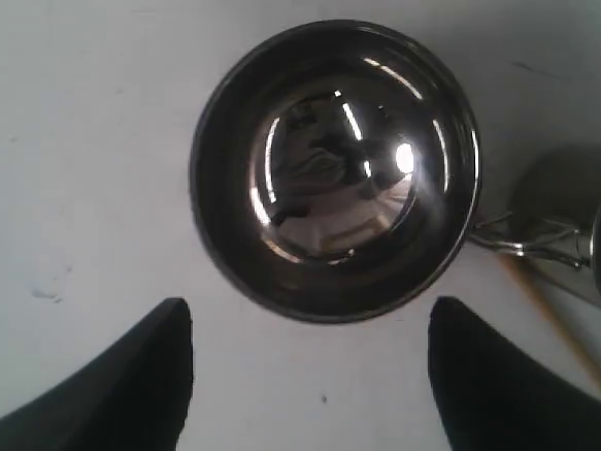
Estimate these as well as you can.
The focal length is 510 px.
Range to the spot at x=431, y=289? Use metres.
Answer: 0.281 m
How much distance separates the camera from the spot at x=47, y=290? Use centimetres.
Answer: 25.9 cm
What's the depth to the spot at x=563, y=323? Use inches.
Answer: 11.3 in
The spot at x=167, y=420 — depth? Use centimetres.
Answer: 10.3 cm
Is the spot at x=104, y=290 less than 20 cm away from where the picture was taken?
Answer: no
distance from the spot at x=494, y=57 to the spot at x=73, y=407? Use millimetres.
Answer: 265 mm
